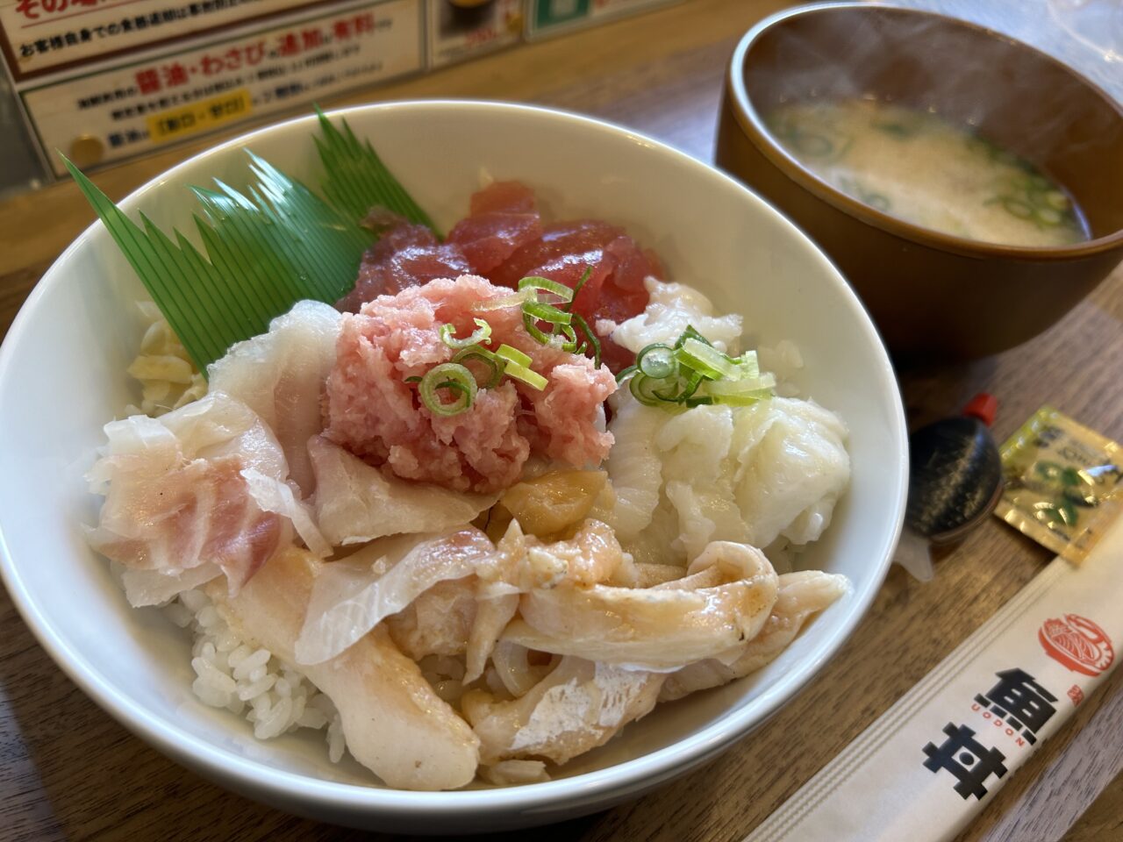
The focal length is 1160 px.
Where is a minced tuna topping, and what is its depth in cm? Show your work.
Pixel: (493, 412)
Edge pixels: (336, 365), (610, 435)
Span in pixels = √((610 - 336)² + (435 - 365)²) = 283 px
Actual span ≈ 5.2 cm
Depth = focal length × actual span / span in pixels = 1160 × 5.2 / 283 = 21.3 cm
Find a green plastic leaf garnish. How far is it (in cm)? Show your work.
Pixel: (259, 244)
Edge pixels: (147, 288), (400, 187)
Span in pixels = √((400 - 147)² + (288 - 187)²) = 272 px
Actual span ≈ 5.8 cm
Depth = focal length × actual span / span in pixels = 1160 × 5.8 / 272 = 24.7 cm
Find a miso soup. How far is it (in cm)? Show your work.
Pixel: (926, 172)
Edge pixels: (769, 116), (1086, 231)
Span in pixels = √((1086 - 769)² + (231 - 116)²) = 337 px
Actual span ≈ 9.3 cm
Depth = focal length × actual span / span in pixels = 1160 × 9.3 / 337 = 32.0 cm
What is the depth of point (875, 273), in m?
0.261
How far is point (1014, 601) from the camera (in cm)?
24.7
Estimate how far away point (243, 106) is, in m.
0.325
